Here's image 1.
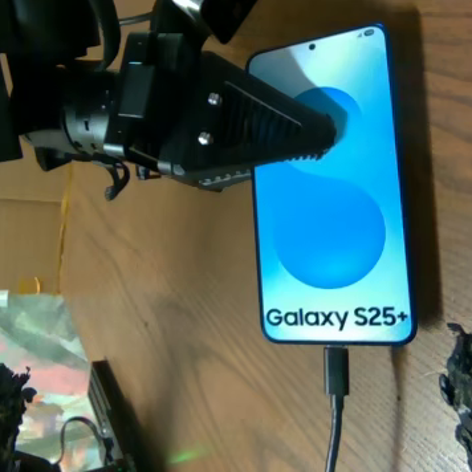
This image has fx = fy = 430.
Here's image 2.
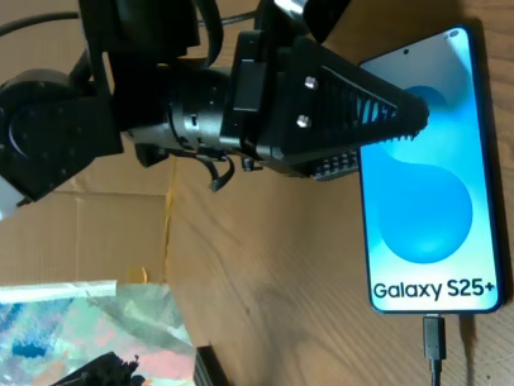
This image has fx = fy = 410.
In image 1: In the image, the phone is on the right.
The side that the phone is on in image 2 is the right.
